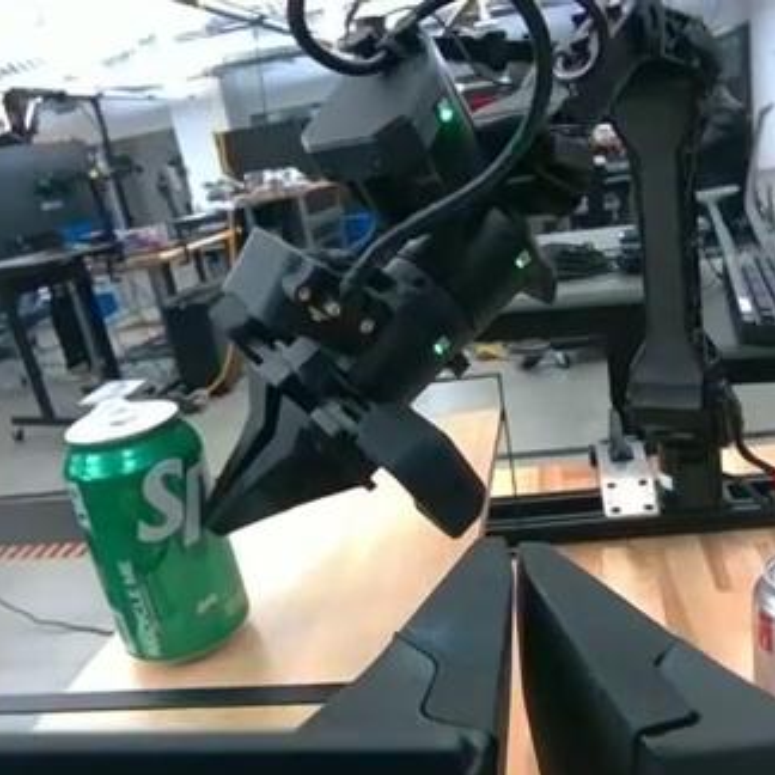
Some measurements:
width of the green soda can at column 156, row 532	5.2 centimeters
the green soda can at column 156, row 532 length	12.9 centimeters
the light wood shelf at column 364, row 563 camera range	45.6 centimeters
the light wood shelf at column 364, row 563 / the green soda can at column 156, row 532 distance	13.2 centimeters
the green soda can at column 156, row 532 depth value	36.3 centimeters
